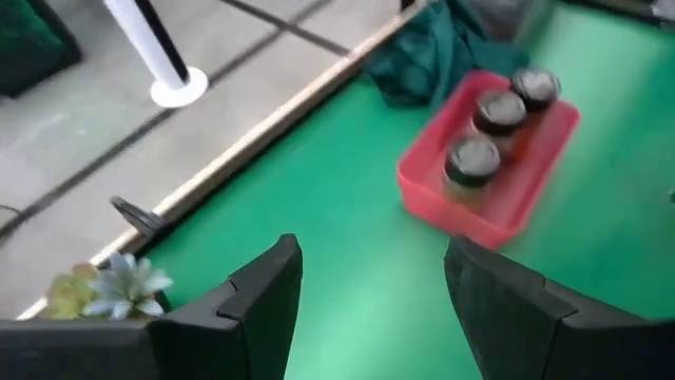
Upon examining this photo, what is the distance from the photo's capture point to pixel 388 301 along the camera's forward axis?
0.337 metres

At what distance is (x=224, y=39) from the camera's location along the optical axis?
2167 millimetres

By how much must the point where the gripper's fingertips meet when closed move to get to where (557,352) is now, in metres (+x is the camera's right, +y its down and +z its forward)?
(0.027, 0.008, -0.052)

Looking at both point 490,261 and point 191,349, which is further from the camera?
point 490,261

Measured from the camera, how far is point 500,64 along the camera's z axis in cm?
44.4

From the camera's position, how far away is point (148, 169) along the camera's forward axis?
5.322 feet

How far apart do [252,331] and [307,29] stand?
234.6 centimetres

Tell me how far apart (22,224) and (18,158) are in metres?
0.461

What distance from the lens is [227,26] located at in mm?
2246

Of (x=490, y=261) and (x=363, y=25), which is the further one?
(x=363, y=25)

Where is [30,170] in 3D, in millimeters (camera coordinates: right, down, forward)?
(-1572, -115, 1709)

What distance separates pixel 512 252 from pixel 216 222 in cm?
33.1

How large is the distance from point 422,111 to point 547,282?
0.425 meters

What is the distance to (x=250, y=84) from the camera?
74.26 inches

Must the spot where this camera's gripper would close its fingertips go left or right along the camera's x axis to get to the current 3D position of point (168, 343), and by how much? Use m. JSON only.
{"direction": "left", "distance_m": 0.029}

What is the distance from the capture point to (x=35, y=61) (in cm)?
204.9

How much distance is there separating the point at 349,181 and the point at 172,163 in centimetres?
146.2

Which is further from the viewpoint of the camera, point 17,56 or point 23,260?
point 17,56

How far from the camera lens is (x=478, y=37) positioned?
453mm

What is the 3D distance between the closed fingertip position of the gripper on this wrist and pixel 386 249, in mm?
264

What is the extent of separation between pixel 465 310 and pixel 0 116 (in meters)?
2.791

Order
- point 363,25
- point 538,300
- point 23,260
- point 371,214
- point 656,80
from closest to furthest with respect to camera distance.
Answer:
point 538,300 < point 371,214 < point 656,80 < point 23,260 < point 363,25

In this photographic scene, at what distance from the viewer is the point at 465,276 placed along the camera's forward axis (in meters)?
0.089

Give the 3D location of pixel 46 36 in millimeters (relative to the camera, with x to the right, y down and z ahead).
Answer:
(-1771, -945, 2038)

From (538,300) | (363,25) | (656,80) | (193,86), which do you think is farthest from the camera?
(363,25)

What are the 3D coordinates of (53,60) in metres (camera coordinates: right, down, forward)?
(-1.790, -0.825, 2.103)

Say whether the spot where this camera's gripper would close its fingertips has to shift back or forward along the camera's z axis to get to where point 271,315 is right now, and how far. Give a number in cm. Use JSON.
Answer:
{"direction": "back", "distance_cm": 3.6}
